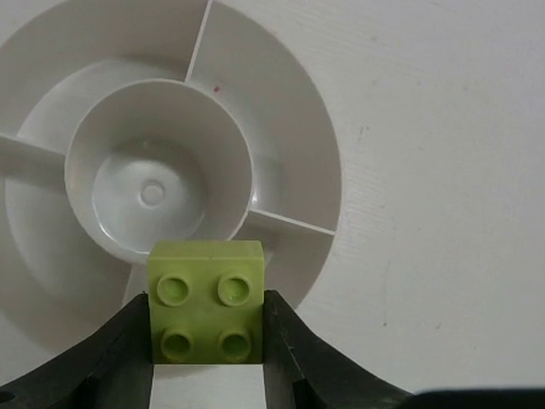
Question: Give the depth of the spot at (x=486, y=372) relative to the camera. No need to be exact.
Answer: Close to 33 cm.

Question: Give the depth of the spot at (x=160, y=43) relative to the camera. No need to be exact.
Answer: Close to 22 cm.

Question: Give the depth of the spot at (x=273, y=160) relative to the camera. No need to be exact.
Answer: Close to 26 cm.

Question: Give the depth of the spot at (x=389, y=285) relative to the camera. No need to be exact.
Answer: Close to 31 cm.

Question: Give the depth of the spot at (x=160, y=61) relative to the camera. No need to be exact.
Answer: Close to 24 cm.

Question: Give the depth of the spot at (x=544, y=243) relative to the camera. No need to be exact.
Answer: Close to 34 cm.

